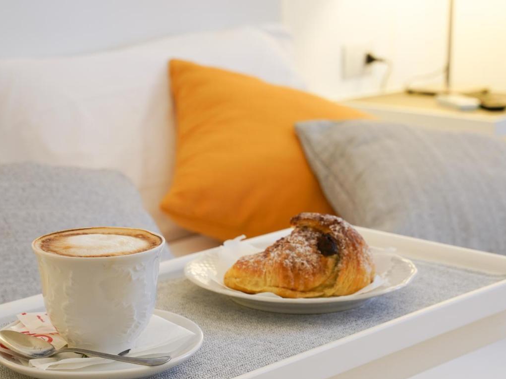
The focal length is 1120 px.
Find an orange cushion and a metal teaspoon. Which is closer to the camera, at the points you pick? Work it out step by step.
Orange cushion: pixel (241, 153), depth: about 163.2 cm
Metal teaspoon: pixel (49, 350), depth: about 82.5 cm
Compare the depths: 82.5 < 163.2
Closer: metal teaspoon
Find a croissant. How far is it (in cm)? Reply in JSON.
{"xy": [308, 261], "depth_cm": 94.2}
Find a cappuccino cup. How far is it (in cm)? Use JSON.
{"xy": [99, 283], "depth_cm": 80.1}
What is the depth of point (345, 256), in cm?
93.7
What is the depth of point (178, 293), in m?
0.988
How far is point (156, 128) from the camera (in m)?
1.743
